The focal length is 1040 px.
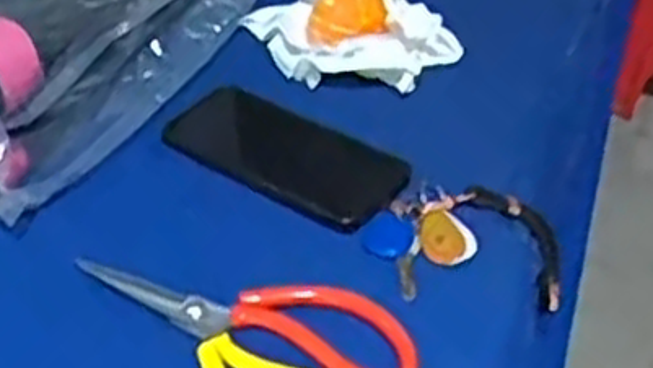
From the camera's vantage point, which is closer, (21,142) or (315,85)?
(21,142)

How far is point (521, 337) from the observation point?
66.6 centimetres

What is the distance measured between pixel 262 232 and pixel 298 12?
230mm

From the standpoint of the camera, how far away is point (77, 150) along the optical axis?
2.239 ft

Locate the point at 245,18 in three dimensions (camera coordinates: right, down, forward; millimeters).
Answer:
(-66, -134, 841)

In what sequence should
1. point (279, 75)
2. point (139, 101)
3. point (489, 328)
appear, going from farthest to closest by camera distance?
point (279, 75)
point (139, 101)
point (489, 328)

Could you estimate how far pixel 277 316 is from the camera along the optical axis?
0.592 metres

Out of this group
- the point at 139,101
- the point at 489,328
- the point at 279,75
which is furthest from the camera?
the point at 279,75

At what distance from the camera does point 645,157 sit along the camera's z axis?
2.029 m

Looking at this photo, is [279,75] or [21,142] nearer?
[21,142]

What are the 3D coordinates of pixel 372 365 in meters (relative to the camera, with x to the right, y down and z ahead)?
(0.024, 0.097, 0.576)

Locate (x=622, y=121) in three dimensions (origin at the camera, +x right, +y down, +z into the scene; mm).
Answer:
(545, -119, 2005)

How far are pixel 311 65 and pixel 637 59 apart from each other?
1.258 meters

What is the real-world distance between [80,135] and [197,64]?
127 mm

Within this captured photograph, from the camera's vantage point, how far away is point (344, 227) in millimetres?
662

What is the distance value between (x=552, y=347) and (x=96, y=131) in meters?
0.332

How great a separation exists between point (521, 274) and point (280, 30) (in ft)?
0.895

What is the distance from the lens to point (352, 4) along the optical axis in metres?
0.800

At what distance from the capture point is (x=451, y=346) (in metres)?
0.610

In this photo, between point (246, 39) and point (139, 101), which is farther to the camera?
point (246, 39)

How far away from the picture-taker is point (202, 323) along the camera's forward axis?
597 millimetres

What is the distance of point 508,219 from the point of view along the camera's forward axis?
67.7 cm

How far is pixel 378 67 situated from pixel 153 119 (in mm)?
169
